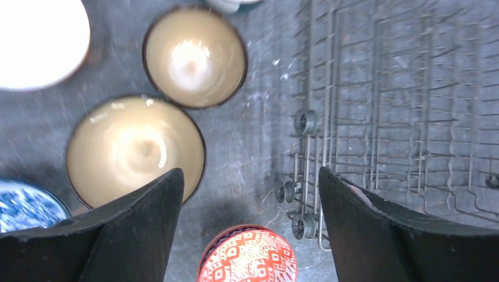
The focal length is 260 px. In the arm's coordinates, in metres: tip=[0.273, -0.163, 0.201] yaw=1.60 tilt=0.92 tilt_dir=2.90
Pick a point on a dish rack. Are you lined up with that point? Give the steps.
Dish rack: pixel (400, 105)
Where the gripper would land if it went straight down: (201, 154)
Offset right in the picture ≈ 0.347 m
Offset up in the picture ≈ 0.080 m
Picture right, in the arm's axes = (cos(yaw), sin(yaw)) = (cos(1.60), sin(1.60)) = (-0.029, 1.000)
Picture up, in the arm's axes = (-sin(yaw), cos(yaw)) = (-1.000, -0.029)
Move = offset right × picture right + offset up × picture up = 0.347 × (-0.029, 1.000) + 0.080 × (-1.000, -0.029) = (-0.090, 0.345) m
Goal = tip + move = (0.273, -0.163) + (-0.090, 0.345) = (0.183, 0.182) m
Distance to move = √((-0.090)² + 0.345²) = 0.357 m
Lined up (within 0.02 m)? 0.357 ≥ 0.02, so no
